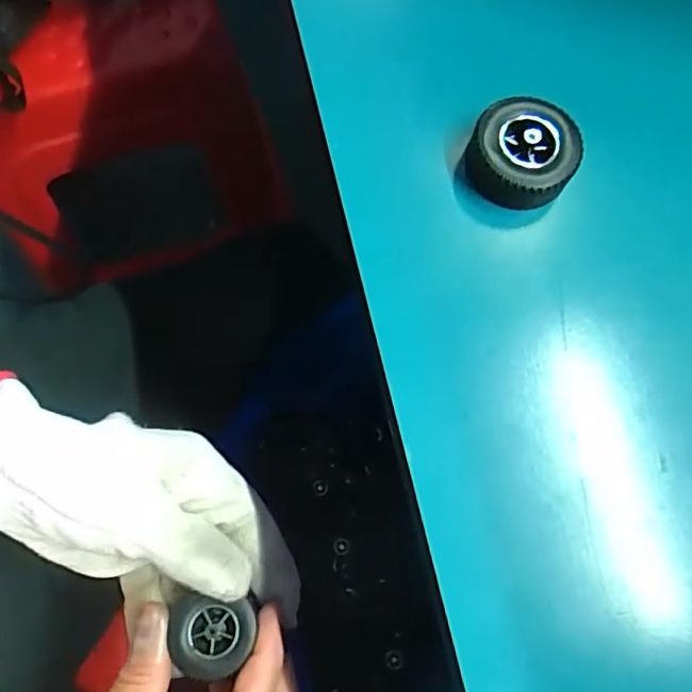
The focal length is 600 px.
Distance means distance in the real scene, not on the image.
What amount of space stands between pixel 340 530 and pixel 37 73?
2.153 feet

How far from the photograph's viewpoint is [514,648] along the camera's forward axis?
589mm

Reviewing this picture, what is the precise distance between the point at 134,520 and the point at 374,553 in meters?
0.651

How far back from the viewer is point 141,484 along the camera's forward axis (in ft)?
0.814

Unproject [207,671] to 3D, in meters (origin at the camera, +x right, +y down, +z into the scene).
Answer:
(-0.057, 0.134, 0.245)

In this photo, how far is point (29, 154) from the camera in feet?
1.848

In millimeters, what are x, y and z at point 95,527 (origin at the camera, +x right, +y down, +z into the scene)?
(-98, 71, 233)

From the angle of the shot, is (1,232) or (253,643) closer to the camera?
(253,643)

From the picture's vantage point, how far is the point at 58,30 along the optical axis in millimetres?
524

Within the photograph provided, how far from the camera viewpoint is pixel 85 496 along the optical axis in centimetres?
23.7

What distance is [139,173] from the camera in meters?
0.624

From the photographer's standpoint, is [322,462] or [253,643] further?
[322,462]

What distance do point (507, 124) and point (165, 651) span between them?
0.247 metres

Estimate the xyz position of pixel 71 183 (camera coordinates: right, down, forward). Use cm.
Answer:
(-27.9, -16.5, 60.7)

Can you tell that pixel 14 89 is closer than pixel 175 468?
No

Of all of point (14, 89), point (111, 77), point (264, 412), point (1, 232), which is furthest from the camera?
point (264, 412)

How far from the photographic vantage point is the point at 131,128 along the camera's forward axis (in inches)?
22.83

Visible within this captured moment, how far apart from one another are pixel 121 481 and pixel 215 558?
0.165 ft

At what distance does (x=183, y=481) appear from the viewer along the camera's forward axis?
0.261 m

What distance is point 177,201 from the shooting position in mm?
659

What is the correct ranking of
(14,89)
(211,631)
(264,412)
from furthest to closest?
(264,412)
(14,89)
(211,631)

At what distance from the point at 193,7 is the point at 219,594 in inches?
19.80

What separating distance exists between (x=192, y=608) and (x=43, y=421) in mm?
101
